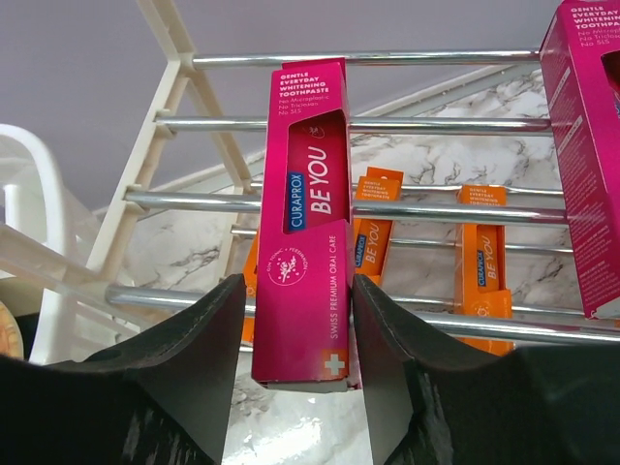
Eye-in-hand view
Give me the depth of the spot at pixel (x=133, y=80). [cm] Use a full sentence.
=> In this image, the depth of the spot at pixel (x=133, y=80) is roughly 35.1 centimeters.
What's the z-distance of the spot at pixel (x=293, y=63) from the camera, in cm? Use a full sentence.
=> The spot at pixel (x=293, y=63) is at a depth of 20.5 centimeters.
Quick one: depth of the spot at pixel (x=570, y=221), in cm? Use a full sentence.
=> The depth of the spot at pixel (x=570, y=221) is 17.7 centimeters.
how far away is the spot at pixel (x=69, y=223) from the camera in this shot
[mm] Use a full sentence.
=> Seen from the camera, the spot at pixel (x=69, y=223) lies at a depth of 261 millimeters.
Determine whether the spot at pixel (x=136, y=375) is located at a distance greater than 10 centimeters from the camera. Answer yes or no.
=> No
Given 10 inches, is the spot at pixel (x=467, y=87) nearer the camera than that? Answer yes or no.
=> No
